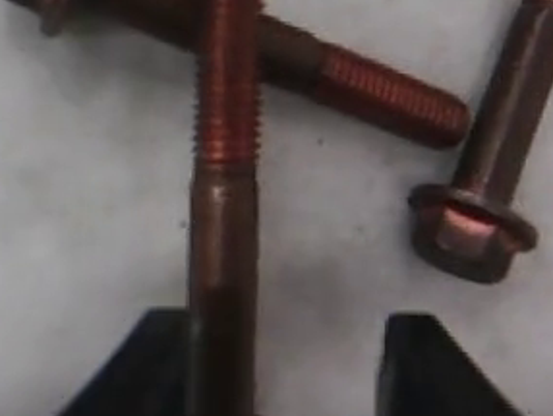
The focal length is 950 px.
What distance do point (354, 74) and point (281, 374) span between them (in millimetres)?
47

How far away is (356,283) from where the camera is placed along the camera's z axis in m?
0.151

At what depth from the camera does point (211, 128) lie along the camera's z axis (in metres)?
0.131

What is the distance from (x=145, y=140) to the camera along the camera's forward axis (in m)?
0.140

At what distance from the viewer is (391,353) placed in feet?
0.355

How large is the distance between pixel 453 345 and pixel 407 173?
51mm

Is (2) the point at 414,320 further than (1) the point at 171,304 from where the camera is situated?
No

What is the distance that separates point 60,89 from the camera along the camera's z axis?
0.136 m

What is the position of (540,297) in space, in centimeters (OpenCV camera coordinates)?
(4.4, 1.5, 16.1)

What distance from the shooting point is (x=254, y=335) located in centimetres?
13.5

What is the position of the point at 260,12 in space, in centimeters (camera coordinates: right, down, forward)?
(-0.2, -2.8, 13.5)

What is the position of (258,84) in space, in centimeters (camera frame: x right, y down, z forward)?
(-0.3, -1.7, 13.4)

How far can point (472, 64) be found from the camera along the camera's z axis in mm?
157

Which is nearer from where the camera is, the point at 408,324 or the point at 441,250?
the point at 408,324

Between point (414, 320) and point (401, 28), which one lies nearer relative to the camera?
point (414, 320)

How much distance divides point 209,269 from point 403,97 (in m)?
0.041

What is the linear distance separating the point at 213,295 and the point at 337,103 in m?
0.035

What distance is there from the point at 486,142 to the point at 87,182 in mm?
61

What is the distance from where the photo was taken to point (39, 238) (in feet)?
0.444

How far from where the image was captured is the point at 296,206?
0.484ft
